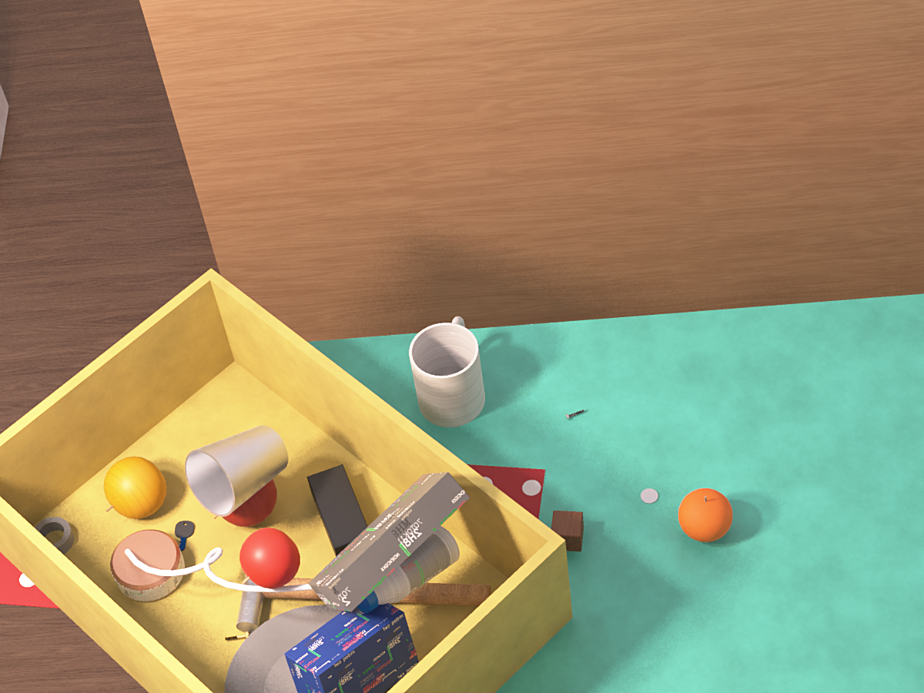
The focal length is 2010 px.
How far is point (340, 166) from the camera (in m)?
2.859
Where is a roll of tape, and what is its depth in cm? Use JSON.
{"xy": [57, 525], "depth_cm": 246.8}
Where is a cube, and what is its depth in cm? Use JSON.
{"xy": [569, 528], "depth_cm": 237.4}
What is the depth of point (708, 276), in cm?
307.4
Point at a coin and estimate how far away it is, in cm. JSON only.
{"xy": [649, 496], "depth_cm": 243.0}
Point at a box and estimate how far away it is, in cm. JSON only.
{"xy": [388, 540], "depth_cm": 218.4}
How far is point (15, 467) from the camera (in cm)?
239.7
